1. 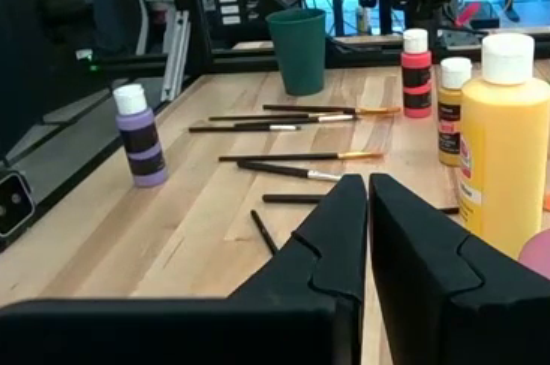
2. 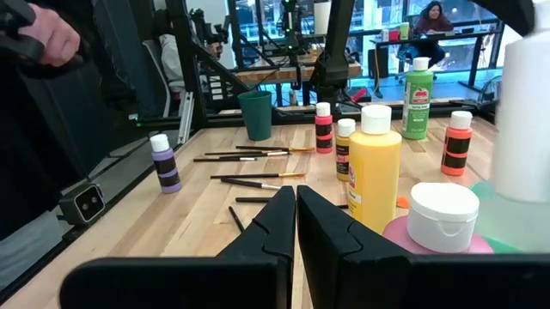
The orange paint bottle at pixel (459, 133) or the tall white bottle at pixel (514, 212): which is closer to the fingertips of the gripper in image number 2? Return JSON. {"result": "tall white bottle"}
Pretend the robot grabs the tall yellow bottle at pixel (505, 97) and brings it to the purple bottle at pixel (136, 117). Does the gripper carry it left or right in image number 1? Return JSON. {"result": "left"}
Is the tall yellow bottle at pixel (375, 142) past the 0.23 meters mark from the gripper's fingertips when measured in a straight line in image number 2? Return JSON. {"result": false}
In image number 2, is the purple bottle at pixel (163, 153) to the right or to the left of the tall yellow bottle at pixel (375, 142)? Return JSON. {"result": "left"}
